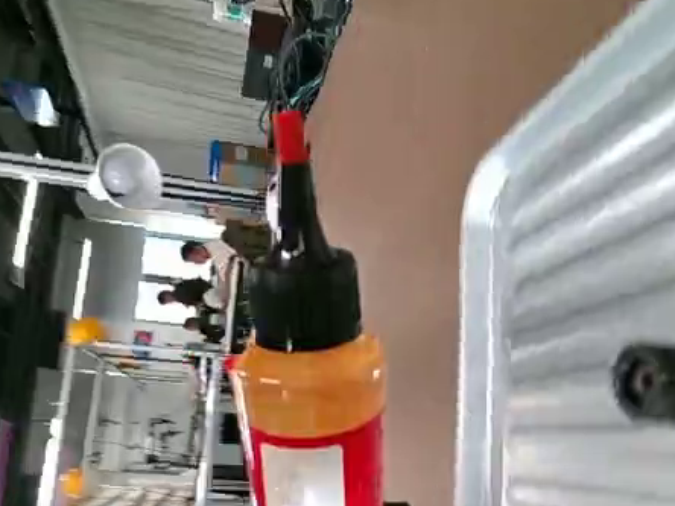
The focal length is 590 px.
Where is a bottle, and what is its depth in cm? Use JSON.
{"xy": [309, 374], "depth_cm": 10.7}
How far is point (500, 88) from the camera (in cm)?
29.4
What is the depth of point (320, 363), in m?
0.108
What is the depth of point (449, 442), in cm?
30.5
